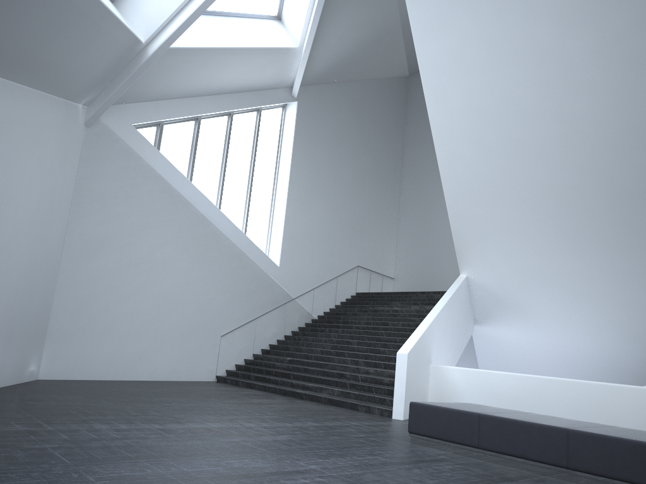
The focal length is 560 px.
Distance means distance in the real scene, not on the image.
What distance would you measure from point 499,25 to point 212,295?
1009 cm

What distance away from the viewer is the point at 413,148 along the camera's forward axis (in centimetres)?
2630

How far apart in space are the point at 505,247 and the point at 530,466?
8420mm

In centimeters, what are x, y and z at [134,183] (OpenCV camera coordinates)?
(-461, -144, 1366)

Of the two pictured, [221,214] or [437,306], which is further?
[221,214]

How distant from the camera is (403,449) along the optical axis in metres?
7.30

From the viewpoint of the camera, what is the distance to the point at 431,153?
25.4 meters

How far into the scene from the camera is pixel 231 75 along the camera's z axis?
51.1ft

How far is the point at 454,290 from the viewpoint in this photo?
15.1 meters

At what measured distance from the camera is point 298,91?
1884 centimetres

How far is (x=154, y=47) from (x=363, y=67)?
1187cm

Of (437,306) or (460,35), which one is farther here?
(437,306)

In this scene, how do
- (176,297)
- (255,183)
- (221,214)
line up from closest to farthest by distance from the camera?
(176,297) → (221,214) → (255,183)

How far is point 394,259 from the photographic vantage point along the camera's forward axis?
84.3ft

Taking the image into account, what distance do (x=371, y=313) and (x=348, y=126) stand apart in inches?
314

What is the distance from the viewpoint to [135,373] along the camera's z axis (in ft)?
44.6

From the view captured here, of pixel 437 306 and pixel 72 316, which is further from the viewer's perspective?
pixel 437 306

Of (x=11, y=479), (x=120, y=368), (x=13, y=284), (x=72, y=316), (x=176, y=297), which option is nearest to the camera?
(x=11, y=479)

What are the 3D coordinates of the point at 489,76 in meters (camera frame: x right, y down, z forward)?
(3.33, -3.30, 11.16)

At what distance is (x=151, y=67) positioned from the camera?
12.7m

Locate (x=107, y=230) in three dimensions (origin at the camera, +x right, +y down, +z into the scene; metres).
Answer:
(-5.01, -0.26, 13.00)

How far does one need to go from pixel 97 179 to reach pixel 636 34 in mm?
11003

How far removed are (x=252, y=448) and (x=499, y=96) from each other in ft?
27.8
